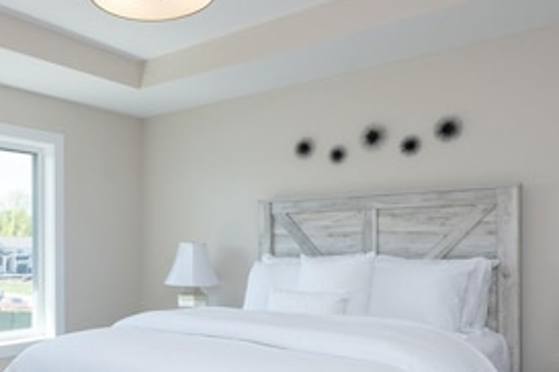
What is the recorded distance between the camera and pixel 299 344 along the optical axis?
7.36 feet

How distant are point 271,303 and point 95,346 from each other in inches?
53.3

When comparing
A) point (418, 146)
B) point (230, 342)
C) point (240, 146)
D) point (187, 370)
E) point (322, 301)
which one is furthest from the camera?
point (240, 146)

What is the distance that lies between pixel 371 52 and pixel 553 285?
1.64 m

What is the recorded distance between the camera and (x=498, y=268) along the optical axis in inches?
134

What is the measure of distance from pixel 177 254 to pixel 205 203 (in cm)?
47

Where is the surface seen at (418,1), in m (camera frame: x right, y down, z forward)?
(0.65, -0.88, 3.24)

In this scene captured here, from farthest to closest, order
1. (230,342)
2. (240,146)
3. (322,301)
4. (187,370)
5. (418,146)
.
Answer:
(240,146)
(418,146)
(322,301)
(230,342)
(187,370)

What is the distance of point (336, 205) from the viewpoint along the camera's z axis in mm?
3957

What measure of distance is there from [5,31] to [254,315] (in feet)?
6.98

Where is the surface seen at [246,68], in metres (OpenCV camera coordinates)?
(-0.24, -0.72, 3.86)

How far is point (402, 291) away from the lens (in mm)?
3240

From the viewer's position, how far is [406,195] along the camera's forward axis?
373 centimetres

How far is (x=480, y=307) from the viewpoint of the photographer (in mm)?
3264

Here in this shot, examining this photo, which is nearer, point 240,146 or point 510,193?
point 510,193

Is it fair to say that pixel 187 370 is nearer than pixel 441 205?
Yes

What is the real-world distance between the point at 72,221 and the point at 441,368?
315cm

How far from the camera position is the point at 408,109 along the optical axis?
3886mm

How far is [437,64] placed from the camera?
381 centimetres

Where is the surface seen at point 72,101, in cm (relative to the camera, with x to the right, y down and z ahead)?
(-160, -64, 442)

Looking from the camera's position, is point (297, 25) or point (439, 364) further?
point (297, 25)

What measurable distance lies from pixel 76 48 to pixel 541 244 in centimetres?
294

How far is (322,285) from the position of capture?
341 centimetres
